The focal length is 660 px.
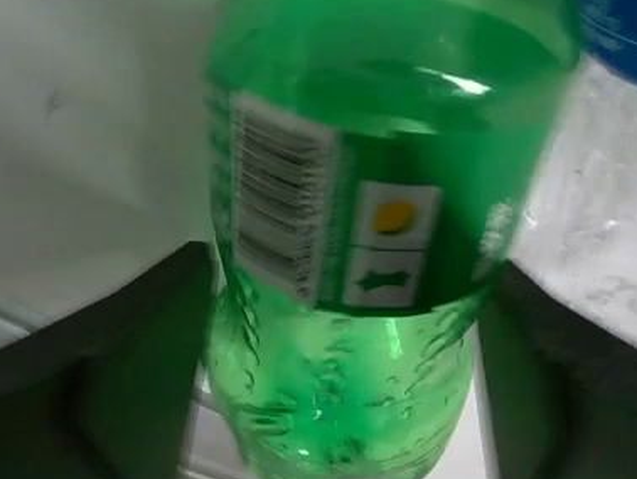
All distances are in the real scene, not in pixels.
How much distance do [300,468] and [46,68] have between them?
0.094 metres

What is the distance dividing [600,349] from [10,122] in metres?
0.113

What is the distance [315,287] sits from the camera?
4.45 inches

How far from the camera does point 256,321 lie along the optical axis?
12.6 centimetres

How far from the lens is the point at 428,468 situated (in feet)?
0.508

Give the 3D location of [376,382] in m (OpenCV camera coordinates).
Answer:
(0.011, 0.027, 0.128)

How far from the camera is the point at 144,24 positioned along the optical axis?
0.125 m

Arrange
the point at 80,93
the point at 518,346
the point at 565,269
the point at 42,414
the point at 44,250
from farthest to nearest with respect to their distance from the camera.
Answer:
the point at 565,269 → the point at 44,250 → the point at 80,93 → the point at 518,346 → the point at 42,414

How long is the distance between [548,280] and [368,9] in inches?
5.60

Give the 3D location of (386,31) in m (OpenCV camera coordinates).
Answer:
(0.011, -0.033, 0.102)

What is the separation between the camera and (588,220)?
0.204 meters

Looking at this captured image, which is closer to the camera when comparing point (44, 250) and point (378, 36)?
point (378, 36)

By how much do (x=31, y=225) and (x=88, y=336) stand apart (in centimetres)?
6.4

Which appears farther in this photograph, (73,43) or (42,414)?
(73,43)

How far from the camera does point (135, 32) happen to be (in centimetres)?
12.5

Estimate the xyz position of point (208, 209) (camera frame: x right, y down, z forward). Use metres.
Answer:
(-0.026, -0.007, 0.158)

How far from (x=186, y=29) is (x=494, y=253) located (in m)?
0.072

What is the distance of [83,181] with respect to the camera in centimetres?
14.4

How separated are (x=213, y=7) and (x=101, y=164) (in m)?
0.042

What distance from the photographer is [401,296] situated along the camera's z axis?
112 mm

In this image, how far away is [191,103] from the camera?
5.44 inches

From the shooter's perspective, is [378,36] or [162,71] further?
[162,71]

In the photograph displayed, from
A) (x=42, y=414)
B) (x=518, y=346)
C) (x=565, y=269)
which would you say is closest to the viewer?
(x=42, y=414)
